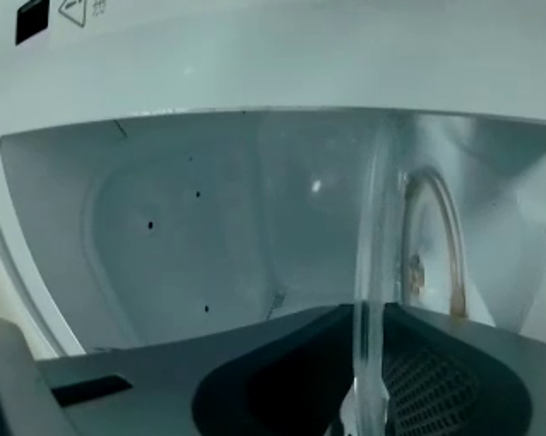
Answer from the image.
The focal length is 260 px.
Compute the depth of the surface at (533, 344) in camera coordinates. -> roughly 1.9 inches
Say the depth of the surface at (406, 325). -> roughly 3.3 inches
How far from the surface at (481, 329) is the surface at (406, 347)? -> roughly 1.1 inches
